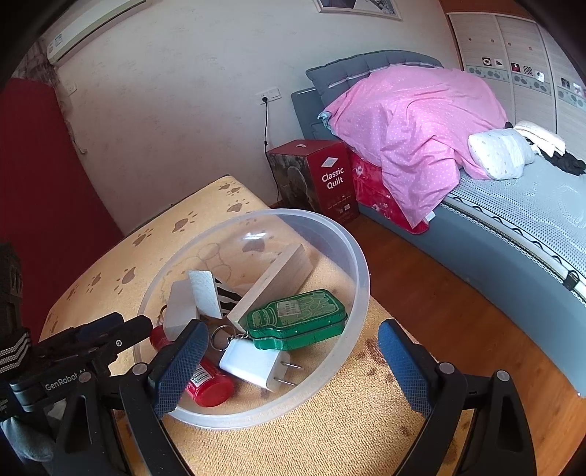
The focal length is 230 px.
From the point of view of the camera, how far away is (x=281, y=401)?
10.5cm

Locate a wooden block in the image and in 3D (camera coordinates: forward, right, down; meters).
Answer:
(275, 282), at (0.177, -0.015, 0.019)

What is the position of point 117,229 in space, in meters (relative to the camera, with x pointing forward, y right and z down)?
(1.242, -1.267, -0.206)

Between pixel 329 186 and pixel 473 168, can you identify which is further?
pixel 329 186

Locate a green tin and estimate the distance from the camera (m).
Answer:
(297,319), 0.140 m

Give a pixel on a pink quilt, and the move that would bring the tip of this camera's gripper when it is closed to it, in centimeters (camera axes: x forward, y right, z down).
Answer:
[414,121], offset (57.6, 49.2, -60.2)

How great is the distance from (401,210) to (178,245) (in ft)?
3.263

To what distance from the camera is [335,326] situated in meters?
0.141

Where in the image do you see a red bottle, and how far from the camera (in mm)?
[207, 381], 126 mm

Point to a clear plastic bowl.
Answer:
[361, 271]

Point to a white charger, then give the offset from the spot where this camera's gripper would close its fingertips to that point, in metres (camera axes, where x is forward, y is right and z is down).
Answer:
[253,363], offset (0.009, -0.029, 0.033)

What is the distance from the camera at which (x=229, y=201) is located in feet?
1.320

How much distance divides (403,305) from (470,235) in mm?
419

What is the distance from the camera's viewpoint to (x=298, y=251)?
19.6 centimetres

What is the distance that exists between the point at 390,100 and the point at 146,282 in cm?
113.4

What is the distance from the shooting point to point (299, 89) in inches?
53.19

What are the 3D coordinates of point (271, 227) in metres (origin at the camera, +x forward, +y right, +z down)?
(0.280, -0.029, -0.038)

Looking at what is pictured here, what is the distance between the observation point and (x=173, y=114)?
3.671 feet

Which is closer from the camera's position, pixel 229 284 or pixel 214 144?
pixel 229 284

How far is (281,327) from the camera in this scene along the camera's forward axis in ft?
0.439

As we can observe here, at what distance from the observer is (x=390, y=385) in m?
0.122

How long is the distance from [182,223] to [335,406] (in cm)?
40.7

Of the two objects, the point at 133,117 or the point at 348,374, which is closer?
the point at 348,374
